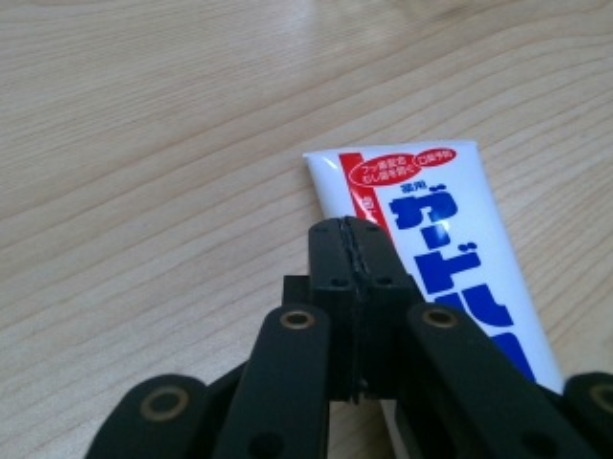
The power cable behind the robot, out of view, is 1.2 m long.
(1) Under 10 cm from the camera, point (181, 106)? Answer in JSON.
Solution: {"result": false}
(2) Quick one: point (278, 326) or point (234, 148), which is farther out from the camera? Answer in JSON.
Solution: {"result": "point (234, 148)"}
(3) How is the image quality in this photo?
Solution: Slightly soft and grainy
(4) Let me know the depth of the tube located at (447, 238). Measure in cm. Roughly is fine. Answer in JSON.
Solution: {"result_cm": 13}
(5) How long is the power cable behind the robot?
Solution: 1.2 m
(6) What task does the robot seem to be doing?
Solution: Probably reaching for a toothpaste tube
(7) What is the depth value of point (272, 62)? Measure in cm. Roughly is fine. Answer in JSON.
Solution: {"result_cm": 17}
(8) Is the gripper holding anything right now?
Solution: No, its fingers look closed together with nothing held between them.
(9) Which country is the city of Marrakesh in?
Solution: Morocco
